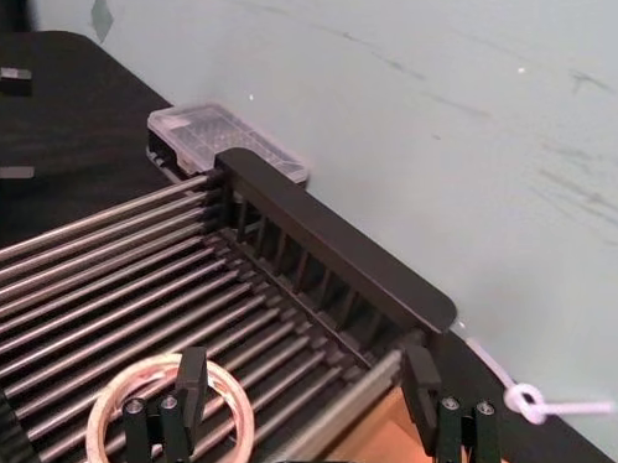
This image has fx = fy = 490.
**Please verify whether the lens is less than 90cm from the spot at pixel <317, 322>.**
Yes.

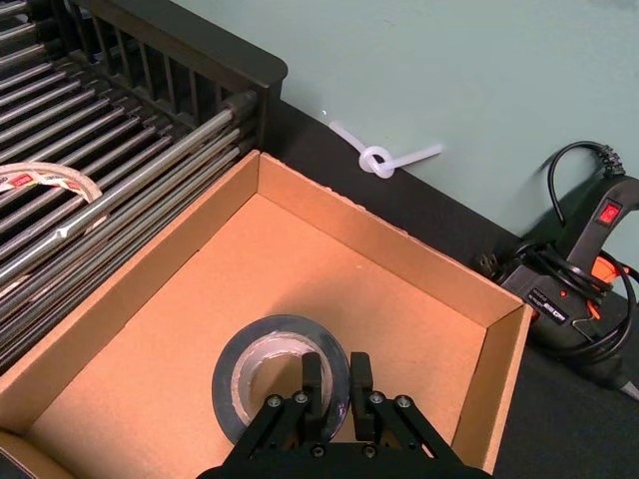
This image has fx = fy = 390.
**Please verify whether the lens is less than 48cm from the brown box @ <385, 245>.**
Yes.

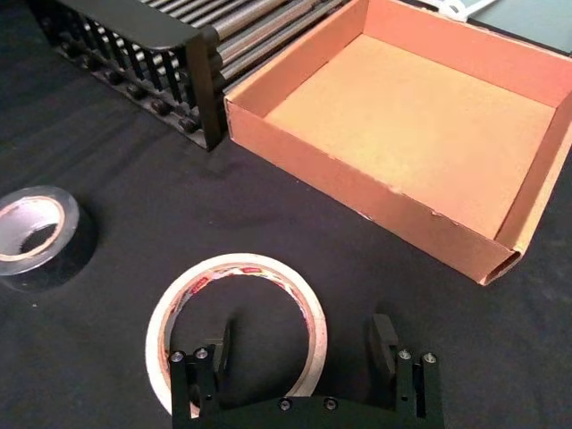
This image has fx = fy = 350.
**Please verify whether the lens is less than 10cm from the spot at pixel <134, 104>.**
No.

